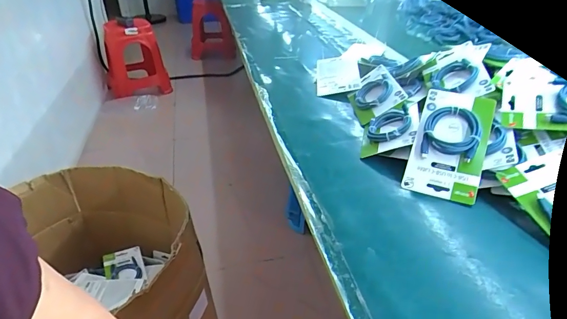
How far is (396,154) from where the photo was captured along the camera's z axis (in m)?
0.58

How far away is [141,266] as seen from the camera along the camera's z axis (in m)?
1.02

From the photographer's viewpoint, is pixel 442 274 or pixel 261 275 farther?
pixel 261 275

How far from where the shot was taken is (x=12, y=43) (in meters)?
1.39

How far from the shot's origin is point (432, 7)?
4.878ft

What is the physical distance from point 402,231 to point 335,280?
0.413 feet

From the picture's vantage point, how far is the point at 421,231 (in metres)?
0.47

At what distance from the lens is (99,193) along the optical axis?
3.389 ft

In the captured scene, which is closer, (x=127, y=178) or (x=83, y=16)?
(x=127, y=178)

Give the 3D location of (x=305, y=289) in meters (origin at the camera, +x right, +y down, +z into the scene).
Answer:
(0.073, 0.436, 1.227)

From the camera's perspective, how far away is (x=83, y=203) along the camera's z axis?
106.0 cm

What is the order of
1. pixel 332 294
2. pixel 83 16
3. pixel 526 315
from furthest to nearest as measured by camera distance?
pixel 83 16 > pixel 332 294 > pixel 526 315

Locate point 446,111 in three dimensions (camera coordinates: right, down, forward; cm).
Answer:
(25.3, -7.5, 56.9)

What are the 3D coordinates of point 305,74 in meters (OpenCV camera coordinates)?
(0.057, -0.225, 0.964)

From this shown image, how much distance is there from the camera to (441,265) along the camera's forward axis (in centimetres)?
42.4

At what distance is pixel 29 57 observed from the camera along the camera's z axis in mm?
1465

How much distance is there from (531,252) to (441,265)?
0.386ft

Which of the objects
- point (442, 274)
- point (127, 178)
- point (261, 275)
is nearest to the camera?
point (442, 274)

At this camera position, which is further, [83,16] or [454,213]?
[83,16]

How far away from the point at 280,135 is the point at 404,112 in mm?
227

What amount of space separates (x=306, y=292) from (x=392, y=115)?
2.532 ft

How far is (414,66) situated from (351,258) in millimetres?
496

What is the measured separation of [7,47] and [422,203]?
155.4 cm
